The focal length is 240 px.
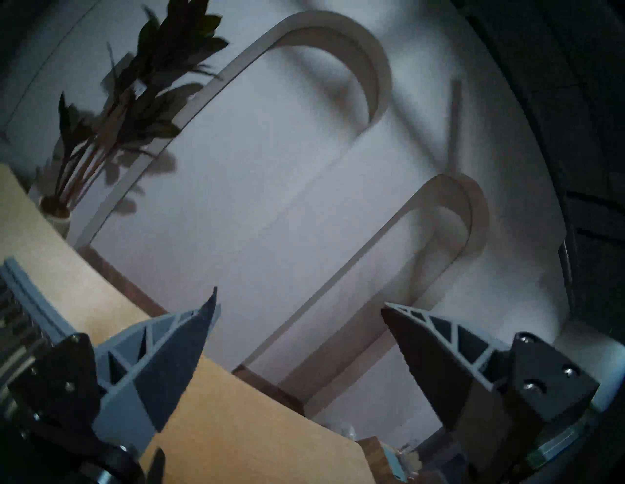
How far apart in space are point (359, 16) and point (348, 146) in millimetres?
796

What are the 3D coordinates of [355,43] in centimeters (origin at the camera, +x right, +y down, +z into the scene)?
(32.7, -128.8, 138.5)

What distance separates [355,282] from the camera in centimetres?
177.8

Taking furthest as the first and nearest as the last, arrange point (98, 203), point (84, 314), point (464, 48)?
point (464, 48) > point (98, 203) > point (84, 314)

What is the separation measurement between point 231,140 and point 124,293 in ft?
3.882

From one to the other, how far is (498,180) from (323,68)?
1.511 meters

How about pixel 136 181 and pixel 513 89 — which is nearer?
pixel 136 181

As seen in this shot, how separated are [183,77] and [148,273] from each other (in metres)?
1.216

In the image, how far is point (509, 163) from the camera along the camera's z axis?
159.7cm

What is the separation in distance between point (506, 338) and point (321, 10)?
3.503 m

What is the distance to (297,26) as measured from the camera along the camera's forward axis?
1.276m

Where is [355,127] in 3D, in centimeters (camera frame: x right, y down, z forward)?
(32.4, -74.3, 151.6)

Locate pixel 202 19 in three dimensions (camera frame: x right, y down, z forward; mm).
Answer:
(-433, -926, 812)

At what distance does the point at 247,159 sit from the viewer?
145.2cm

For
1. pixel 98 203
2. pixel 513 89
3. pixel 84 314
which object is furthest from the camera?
pixel 513 89

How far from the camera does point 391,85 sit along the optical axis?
1327mm

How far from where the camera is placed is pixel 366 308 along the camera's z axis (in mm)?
1847

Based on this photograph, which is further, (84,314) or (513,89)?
(513,89)

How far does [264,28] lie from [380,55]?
71.3 centimetres

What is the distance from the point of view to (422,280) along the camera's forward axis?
1.882 meters

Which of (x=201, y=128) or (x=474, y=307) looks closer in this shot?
(x=201, y=128)

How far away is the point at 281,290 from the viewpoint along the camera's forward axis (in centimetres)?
149.7

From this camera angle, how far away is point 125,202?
1.377 metres
